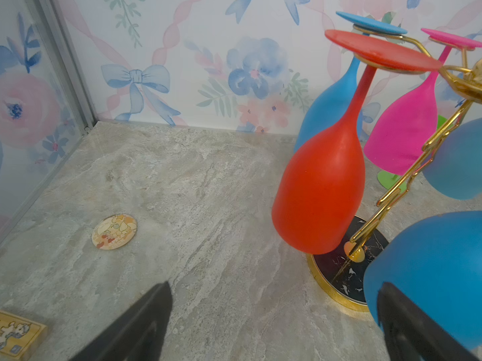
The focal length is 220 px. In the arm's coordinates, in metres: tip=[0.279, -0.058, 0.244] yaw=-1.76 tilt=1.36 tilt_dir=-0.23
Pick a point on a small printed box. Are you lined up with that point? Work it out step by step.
Small printed box: pixel (9, 333)
Going straight down, the gripper lands: below the image
Gap right in the image ≈ -0.244 m
Gap up in the image ≈ 0.041 m
Image right, in the arm's axes = (cos(yaw), sin(yaw)) = (cos(-1.76), sin(-1.76)) = (-0.188, -0.982)
Image up, in the arm's axes = (-sin(yaw), cos(yaw)) = (0.982, -0.188)
Move = gap right · image right + gap up · image up = -0.244 · (-0.188, -0.982) + 0.041 · (0.982, -0.188) = (0.086, 0.232) m
Target = tip + move = (0.279, -0.058) + (0.086, 0.232) = (0.365, 0.174) m
Length of the move = √(0.086² + 0.232²) = 0.247 m
Lined up (within 0.02 m)? 0.247 ≥ 0.02, so no
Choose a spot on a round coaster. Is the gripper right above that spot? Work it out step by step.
Round coaster: pixel (115, 230)
Going straight down, the gripper lands: below the image
Gap right in the image ≈ -0.203 m
Gap up in the image ≈ 0.170 m
Image right, in the arm's axes = (cos(yaw), sin(yaw)) = (cos(-1.76), sin(-1.76)) = (-0.188, -0.982)
Image up, in the arm's axes = (-sin(yaw), cos(yaw)) = (0.982, -0.188)
Move = gap right · image right + gap up · image up = -0.203 · (-0.188, -0.982) + 0.170 · (0.982, -0.188) = (0.205, 0.167) m
Target = tip + move = (0.279, -0.058) + (0.205, 0.167) = (0.484, 0.109) m
Length of the move = √(0.205² + 0.167²) = 0.264 m
Lined up (within 0.02 m)? 0.264 ≥ 0.02, so no
